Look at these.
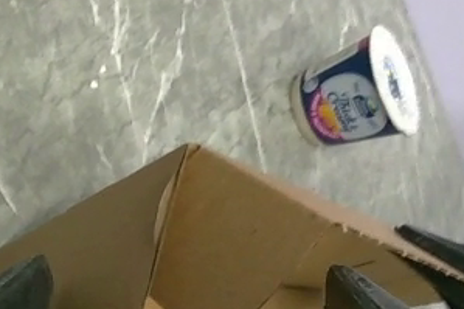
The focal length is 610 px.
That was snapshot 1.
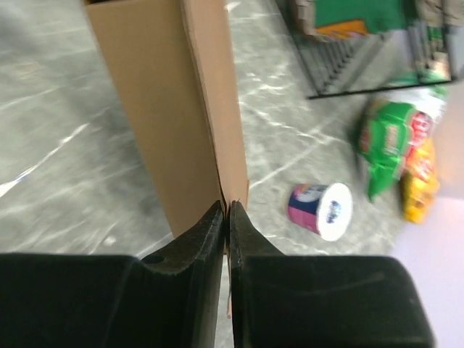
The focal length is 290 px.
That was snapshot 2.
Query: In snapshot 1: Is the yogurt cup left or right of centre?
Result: right
